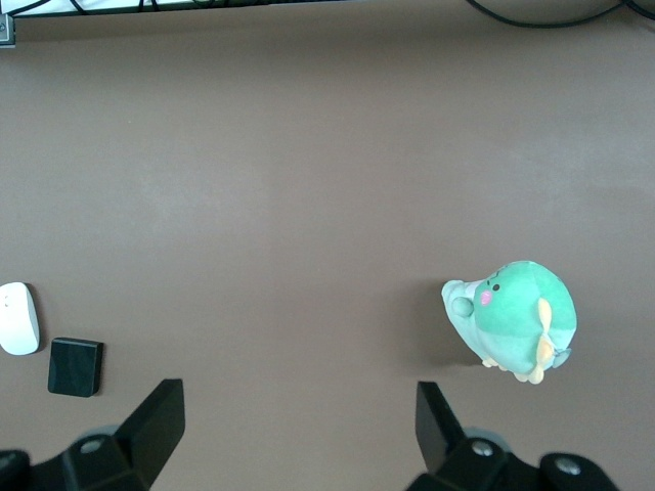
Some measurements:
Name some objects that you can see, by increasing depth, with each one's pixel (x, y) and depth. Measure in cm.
1. turquoise plush toy: [520, 319]; 41.1 cm
2. white computer mouse: [18, 321]; 59.8 cm
3. black square box: [75, 368]; 60.4 cm

